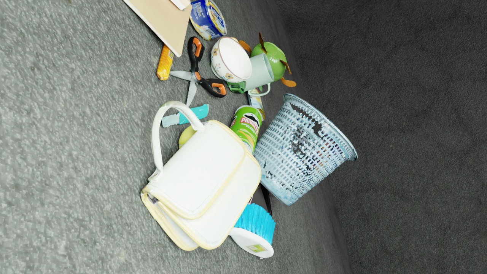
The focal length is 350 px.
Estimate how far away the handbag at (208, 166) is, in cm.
46.9
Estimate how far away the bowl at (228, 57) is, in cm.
84.4
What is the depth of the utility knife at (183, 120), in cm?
61.4
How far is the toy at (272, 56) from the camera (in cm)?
109.5
